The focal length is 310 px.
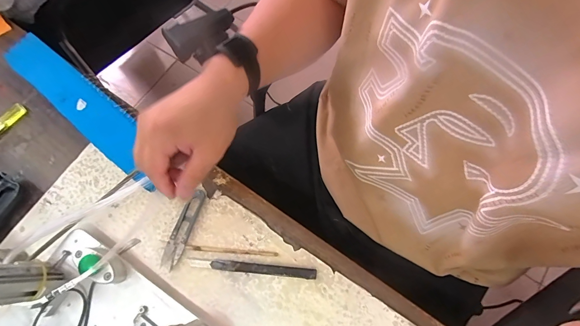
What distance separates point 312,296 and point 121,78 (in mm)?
1215

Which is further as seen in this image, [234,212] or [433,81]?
[234,212]

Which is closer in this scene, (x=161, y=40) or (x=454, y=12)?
(x=454, y=12)

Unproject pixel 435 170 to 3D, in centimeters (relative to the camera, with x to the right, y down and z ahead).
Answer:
(14.1, 0.8, 30.3)

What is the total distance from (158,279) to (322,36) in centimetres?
36.9

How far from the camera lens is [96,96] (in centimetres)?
45.9

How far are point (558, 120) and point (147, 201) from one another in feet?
1.410

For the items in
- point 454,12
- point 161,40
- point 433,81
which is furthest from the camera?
point 161,40

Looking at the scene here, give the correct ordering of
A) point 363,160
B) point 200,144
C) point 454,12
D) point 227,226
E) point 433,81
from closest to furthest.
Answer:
point 454,12 < point 433,81 < point 200,144 < point 363,160 < point 227,226

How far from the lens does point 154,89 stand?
4.002 feet

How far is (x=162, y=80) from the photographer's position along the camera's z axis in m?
1.239

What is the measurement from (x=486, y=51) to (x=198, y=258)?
1.191 feet

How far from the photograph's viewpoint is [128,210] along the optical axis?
1.359 ft

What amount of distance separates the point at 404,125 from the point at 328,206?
0.724ft

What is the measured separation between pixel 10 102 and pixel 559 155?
66.9 cm

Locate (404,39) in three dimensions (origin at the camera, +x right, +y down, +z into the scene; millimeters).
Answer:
(95, -103, 260)

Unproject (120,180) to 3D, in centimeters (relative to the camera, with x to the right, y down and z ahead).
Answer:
(-23.0, 2.4, 42.5)

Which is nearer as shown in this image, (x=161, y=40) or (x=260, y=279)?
(x=260, y=279)

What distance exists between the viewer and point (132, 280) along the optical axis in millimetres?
370

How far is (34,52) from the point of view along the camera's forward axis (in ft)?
1.598

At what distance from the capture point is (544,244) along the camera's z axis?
0.957 feet

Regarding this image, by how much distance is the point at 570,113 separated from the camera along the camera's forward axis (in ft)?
0.610

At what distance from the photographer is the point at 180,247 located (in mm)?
391
